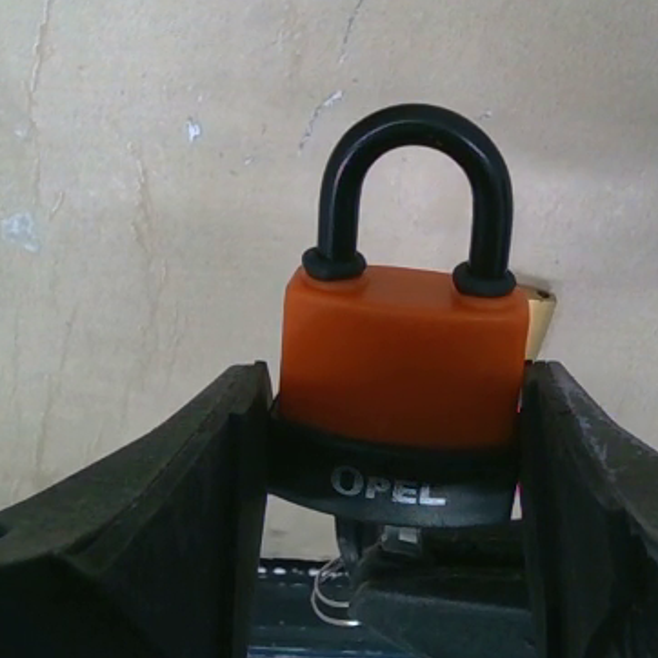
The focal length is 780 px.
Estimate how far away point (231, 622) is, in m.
0.105
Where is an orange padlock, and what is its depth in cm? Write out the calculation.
Pixel: (402, 357)
Edge pixels: (372, 523), (457, 112)
Size in pixels = sqrt((457 - 372)^2 + (523 - 112)^2) = 420 px
Actual size ≈ 7.0 cm
Depth = focal length * actual size / size in pixels = 780 * 7.0 / 420 = 13.0 cm
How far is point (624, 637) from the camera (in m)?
0.065
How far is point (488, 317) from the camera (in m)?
0.128
